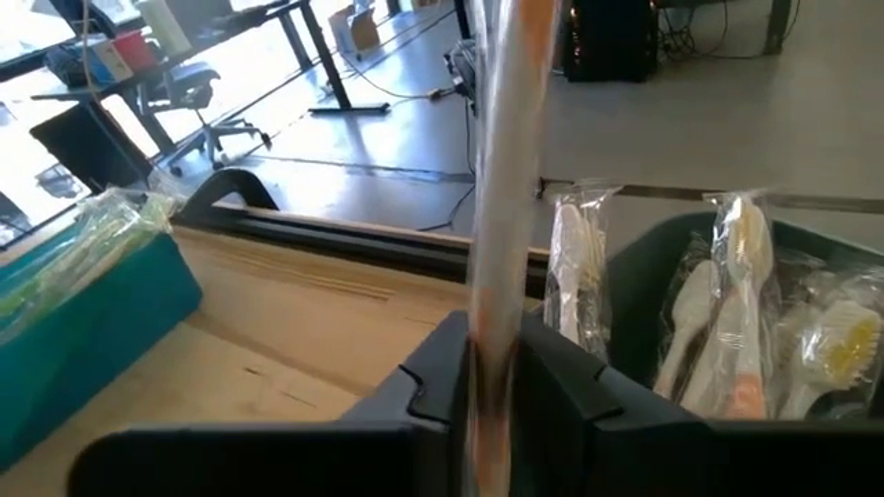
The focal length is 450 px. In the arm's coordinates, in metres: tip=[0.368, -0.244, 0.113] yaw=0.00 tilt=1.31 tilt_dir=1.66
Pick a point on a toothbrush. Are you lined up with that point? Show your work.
Toothbrush: pixel (833, 361)
Spot straight below the gripper: below the picture
Offset right in the picture ≈ 0.088 m
Offset up in the picture ≈ 0.007 m
Picture right, in the arm's axes = (cos(yaw), sin(yaw)) = (cos(0.00), sin(0.00)) = (1.000, 0.000)
Picture up, in the arm's axes = (-sin(yaw), cos(yaw)) = (0.000, 1.000)
Move = offset right × picture right + offset up × picture up = 0.088 × (1.000, 0.000) + 0.007 × (0.000, 1.000) = (0.088, 0.007) m
Goal = tip + move = (0.368, -0.244) + (0.088, 0.007) = (0.456, -0.237) m
Length of the move = √(0.088² + 0.007²) = 0.088 m
Lined up (within 0.02 m)? 0.088 ≥ 0.02, so no
